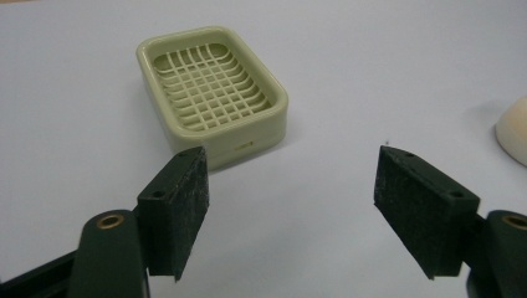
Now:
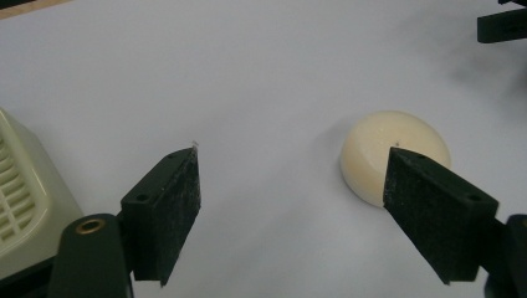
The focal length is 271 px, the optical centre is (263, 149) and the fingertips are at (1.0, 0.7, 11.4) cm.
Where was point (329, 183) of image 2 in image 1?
[486, 144]
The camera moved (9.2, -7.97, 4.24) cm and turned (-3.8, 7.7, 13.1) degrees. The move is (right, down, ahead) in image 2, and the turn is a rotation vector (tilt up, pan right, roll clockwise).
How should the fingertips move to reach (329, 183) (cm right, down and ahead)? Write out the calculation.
In image 1: (486, 144)
Lens distortion: small
Without the rotation = (486, 144) rotated by (3.8, -7.7, -13.1) degrees = (424, 85)
Shift in y = 85 - 183 = -98 px
Pixels from centre = 85 - 149 = -64 px
Depth = (focal length · move down - pixels from centre · move ahead) / shift = (271 · (-7.97) - (-64) · 4.24) / (-98) = (-2159.87 - (-271.36)) / (-98) = -1888.51 / (-98) = 19.3 cm
Right of the camera = (x - centre x) · depth / focal length = (329 - 263) · 19.3 / 271 = 4.7 cm
Down from the camera = (y - centre y) · depth / focal length = (183 - 149) · 19.3 / 271 = 2.4 cm
From the fingertips = (right, down, depth) - fingertips = (4.7, 2.4, 19.3) - (1.0, 0.7, 11.4) = (3.7, 1.7, 7.9) cm
Would closing now pinch that exact spot? no
